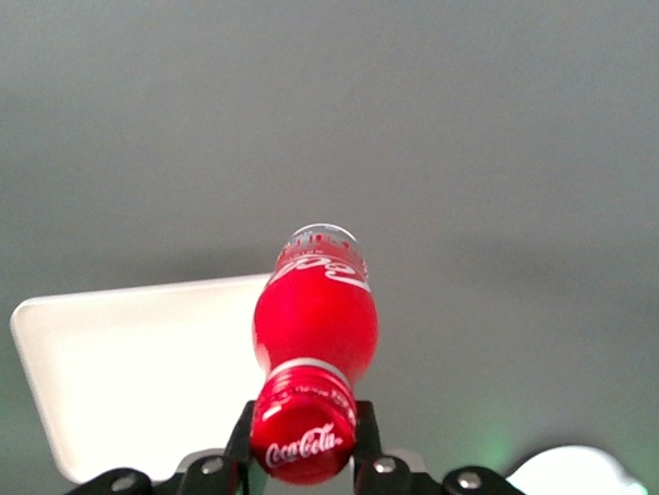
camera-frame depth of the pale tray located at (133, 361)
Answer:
589 mm
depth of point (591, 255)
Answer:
508 mm
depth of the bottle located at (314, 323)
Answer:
150 mm
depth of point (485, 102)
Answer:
466 mm
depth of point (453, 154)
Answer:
484 mm
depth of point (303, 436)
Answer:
118 mm
